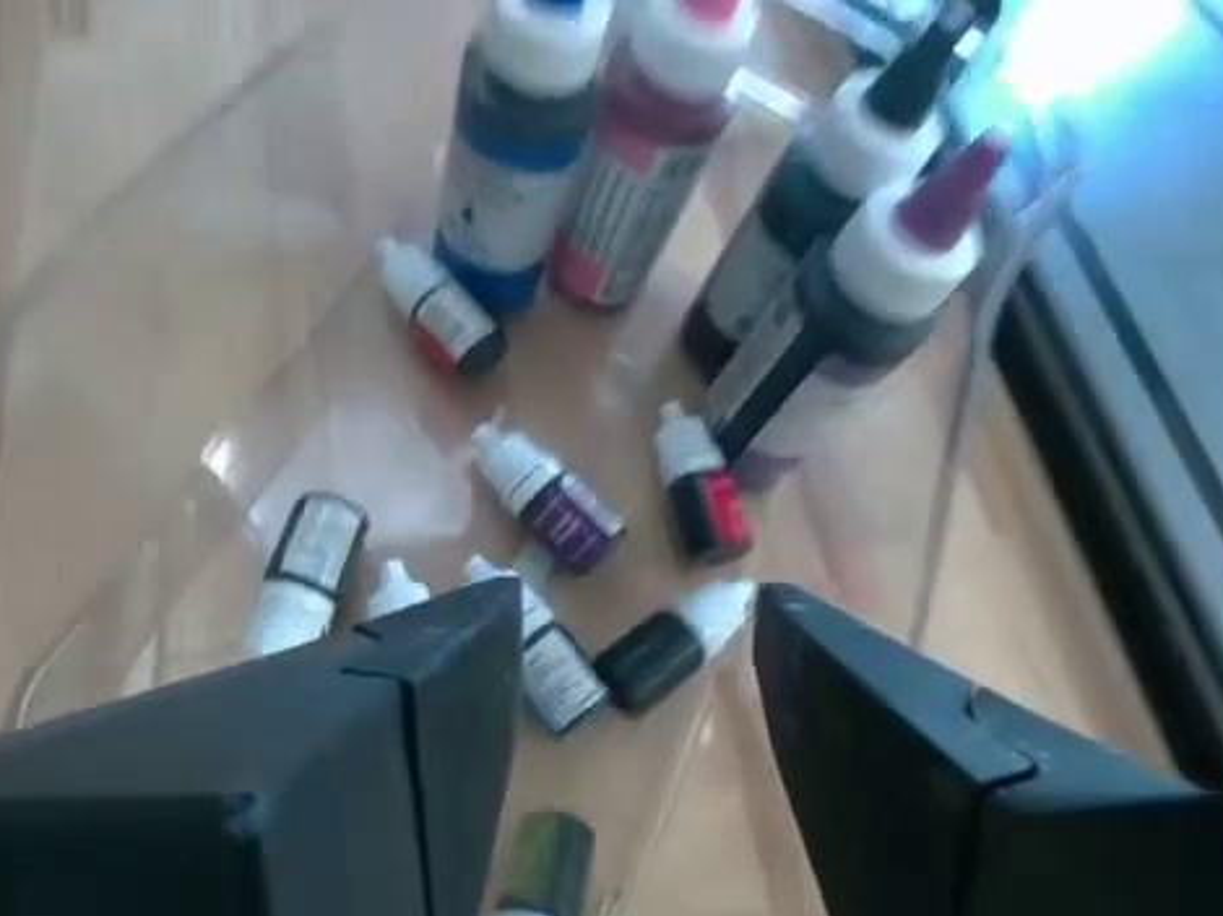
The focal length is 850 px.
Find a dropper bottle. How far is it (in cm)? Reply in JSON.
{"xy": [852, 316], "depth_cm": 18.7}
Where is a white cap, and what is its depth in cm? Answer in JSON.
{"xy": [539, 40], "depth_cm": 18.3}
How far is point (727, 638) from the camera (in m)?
0.234
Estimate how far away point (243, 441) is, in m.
0.226
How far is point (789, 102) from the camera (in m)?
0.352
